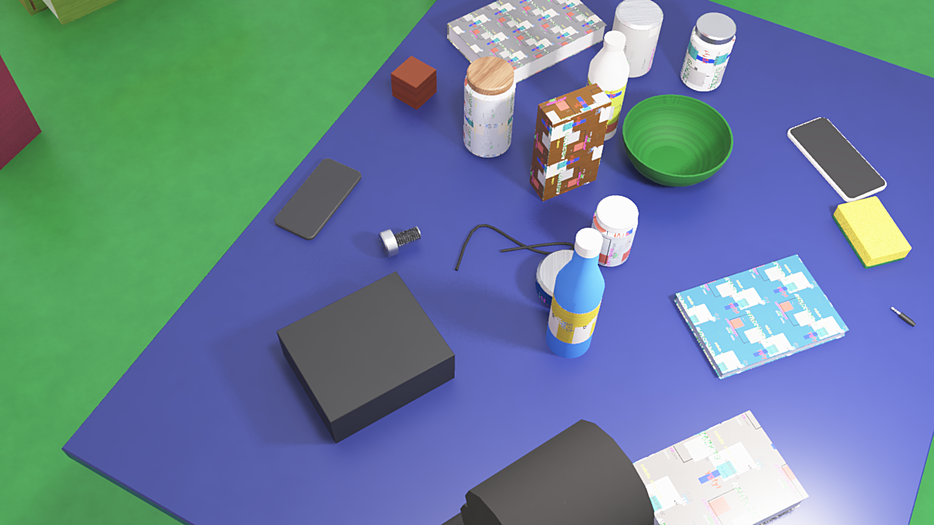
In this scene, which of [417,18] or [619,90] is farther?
[417,18]

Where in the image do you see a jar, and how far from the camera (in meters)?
(489, 106), 1.325 meters

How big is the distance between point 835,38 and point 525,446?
1.994 m

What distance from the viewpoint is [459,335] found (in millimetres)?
1248

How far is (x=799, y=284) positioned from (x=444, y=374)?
1.679ft

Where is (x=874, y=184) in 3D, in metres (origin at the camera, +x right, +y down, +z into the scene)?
(0.613, -0.117, 1.394)

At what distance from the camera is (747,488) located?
3.601ft

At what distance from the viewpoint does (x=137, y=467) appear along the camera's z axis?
3.732 ft

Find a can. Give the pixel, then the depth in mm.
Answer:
[638, 33], 1441 mm

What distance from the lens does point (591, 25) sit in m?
1.544

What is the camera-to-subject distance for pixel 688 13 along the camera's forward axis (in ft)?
5.297

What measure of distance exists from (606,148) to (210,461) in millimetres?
741

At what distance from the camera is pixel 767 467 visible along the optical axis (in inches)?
43.81

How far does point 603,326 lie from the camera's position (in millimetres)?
1259

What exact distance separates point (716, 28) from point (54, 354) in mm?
1547

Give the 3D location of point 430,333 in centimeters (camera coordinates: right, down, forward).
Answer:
(-4.7, 9.0, 117.5)

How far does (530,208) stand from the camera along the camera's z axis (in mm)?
1370

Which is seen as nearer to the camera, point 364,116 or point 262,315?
point 262,315

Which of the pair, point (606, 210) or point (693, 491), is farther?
point (606, 210)
